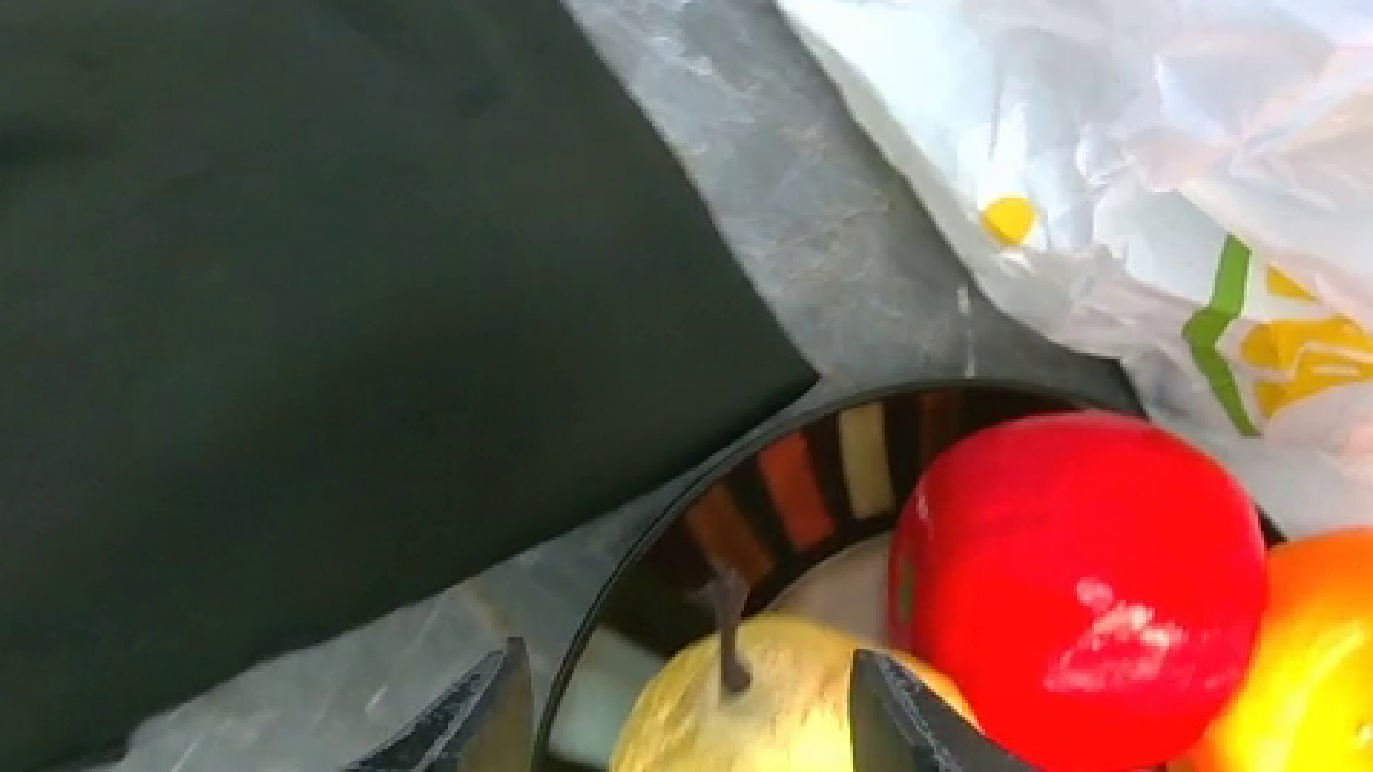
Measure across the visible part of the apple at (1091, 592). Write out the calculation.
True size ≈ 7.3 cm
Opposite edges: (934, 466), (1228, 701)
Apparent size = sqrt((1228 - 934)^2 + (701 - 466)^2) = 376 px
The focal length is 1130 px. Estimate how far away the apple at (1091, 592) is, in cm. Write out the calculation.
Depth = focal length * true size / apparent size = 1130 * 7.3 / 376 = 21.9 cm
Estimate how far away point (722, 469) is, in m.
0.25
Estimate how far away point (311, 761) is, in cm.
24.0
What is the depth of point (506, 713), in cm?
12.6
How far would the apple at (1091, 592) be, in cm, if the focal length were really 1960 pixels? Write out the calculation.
Depth = focal length * true size / apparent size = 1960 * 7.3 / 376 = 38.1 cm
